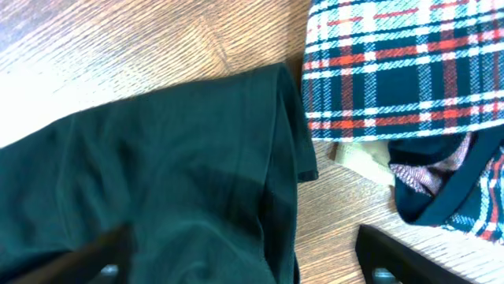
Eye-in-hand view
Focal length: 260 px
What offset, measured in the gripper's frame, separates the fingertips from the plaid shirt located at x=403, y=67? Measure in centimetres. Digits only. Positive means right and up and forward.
+8.0, +5.1, +6.4

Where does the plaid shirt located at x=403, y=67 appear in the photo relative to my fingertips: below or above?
above

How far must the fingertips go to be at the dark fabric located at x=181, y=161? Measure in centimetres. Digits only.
9.8

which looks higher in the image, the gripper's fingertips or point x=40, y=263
the gripper's fingertips

